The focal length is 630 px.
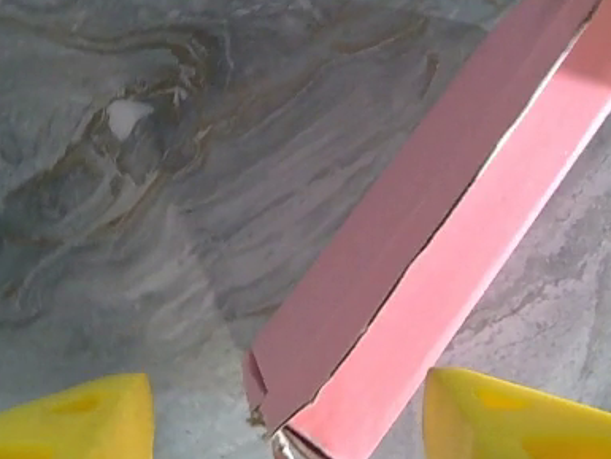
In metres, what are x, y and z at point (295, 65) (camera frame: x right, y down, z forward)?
(-0.005, -0.081, 0.301)

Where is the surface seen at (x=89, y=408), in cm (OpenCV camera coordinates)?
(-2.8, 2.3, 8.1)

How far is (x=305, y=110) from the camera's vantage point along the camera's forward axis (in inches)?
11.77

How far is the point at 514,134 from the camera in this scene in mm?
155

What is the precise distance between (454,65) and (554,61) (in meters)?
0.158

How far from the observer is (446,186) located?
0.164 meters

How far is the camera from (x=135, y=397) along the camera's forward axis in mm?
88

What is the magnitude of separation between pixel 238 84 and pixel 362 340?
0.600ft

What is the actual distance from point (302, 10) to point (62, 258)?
16.6cm

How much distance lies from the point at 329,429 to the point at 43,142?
0.208m

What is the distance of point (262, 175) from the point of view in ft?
0.964

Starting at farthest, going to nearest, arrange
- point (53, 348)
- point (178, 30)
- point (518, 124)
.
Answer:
point (178, 30) > point (53, 348) > point (518, 124)

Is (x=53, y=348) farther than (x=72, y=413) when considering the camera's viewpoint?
Yes

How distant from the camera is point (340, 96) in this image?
0.301m

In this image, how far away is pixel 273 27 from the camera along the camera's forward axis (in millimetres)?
303

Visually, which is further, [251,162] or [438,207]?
[251,162]

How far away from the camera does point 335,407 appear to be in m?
0.152

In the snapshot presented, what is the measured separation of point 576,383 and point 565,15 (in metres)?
0.183

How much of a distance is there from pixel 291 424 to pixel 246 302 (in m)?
0.138

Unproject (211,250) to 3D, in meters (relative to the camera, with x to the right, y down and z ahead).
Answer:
(-0.043, 0.009, 0.288)

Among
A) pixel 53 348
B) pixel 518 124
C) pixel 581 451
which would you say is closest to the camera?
pixel 581 451

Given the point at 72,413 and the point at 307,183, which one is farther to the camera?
the point at 307,183

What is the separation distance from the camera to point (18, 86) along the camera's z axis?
0.951 ft
